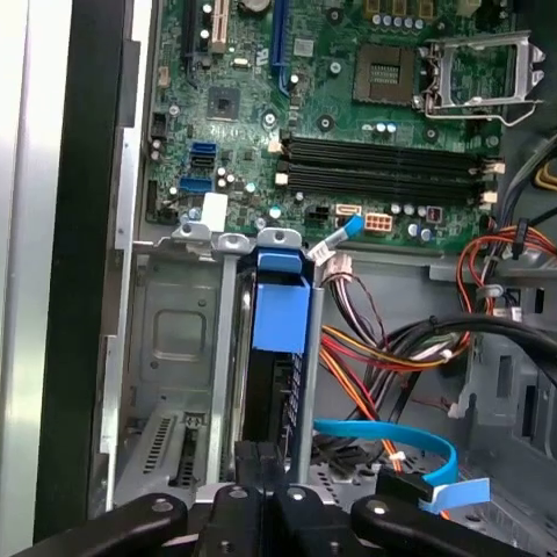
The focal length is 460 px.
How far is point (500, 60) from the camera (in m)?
0.327
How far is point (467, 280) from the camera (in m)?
0.331
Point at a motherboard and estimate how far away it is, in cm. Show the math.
Position in the image: (320, 113)
Endpoints: (152, 101), (502, 128)
Apparent span = sqrt((502 - 152)^2 + (128 - 101)^2) = 351 px
Real span: about 25.0 cm
Distance from the camera = focal length * real span / apparent span = 460 * 25.0 / 351 = 32.8 cm
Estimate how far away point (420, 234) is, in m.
0.321
